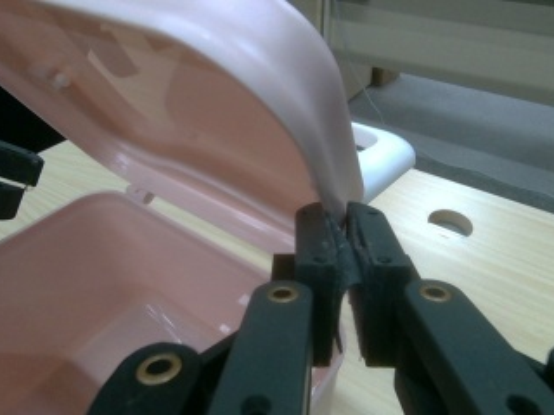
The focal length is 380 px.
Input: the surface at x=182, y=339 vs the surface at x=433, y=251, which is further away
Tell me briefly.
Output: The surface at x=433, y=251, by depth.
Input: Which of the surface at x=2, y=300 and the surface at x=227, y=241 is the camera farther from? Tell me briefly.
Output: That would be the surface at x=227, y=241.
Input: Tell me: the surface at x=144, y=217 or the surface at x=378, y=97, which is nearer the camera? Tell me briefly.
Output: The surface at x=144, y=217, it seems.
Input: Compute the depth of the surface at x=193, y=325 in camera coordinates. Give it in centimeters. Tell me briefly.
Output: 32.7 centimetres or so.
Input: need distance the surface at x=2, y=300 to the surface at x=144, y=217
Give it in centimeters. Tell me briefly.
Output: Around 10.0 centimetres, point to point.
